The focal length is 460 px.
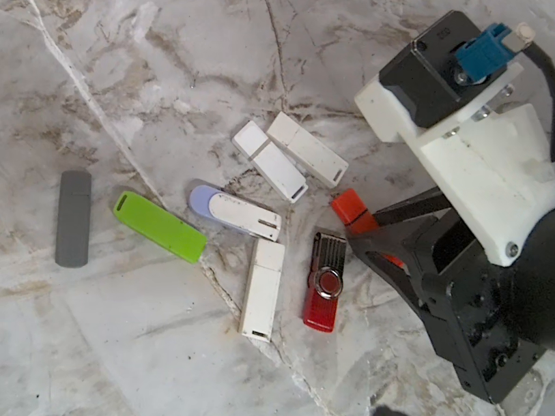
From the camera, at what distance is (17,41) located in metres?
0.25

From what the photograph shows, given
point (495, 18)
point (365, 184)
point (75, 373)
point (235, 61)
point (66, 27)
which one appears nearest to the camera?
point (75, 373)

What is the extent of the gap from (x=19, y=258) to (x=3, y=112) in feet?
0.28

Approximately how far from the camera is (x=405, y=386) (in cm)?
32.0

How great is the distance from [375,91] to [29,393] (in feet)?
0.74

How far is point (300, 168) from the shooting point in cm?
31.5

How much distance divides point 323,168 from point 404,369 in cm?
12.5

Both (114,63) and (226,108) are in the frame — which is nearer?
(114,63)

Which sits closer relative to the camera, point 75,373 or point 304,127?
point 75,373

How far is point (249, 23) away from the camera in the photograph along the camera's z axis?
31.8 centimetres

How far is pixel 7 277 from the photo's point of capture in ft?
0.77

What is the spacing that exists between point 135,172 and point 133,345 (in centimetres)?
9.6

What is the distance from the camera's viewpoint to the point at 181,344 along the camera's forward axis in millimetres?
269

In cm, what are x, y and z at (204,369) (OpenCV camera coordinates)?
(-4.4, 8.8, 27.2)

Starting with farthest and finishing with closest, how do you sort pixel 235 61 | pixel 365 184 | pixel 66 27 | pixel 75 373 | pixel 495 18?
pixel 495 18, pixel 365 184, pixel 235 61, pixel 66 27, pixel 75 373

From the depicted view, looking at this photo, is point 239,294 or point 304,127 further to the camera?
point 304,127

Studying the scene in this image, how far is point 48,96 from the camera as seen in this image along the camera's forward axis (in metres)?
0.26

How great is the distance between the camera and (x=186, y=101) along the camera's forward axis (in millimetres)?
292

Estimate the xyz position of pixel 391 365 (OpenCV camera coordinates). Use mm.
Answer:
(64, 89, 318)

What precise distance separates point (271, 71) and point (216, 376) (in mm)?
187

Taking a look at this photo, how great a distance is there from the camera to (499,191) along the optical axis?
22.1cm

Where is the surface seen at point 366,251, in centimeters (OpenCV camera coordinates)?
(4.9, 2.4, 30.2)

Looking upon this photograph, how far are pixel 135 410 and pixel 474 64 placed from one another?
22.5cm
